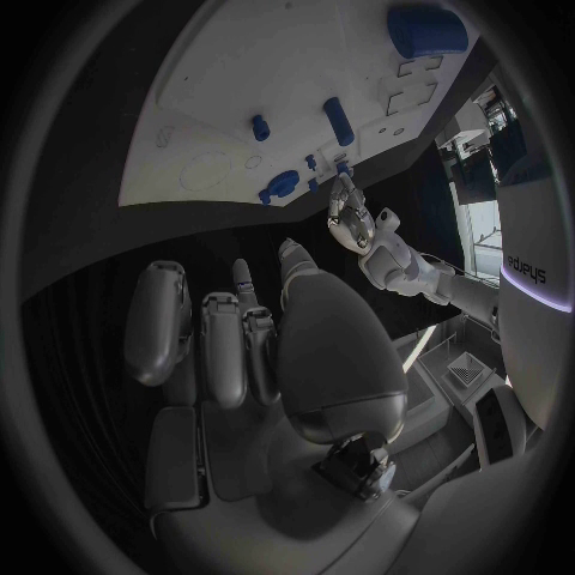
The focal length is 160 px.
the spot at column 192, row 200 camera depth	7.7in
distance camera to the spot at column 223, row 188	8.2in
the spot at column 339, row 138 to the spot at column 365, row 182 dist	21.6in
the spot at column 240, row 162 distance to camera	6.8in
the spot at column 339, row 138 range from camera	4.6in
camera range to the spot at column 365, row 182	21.1in
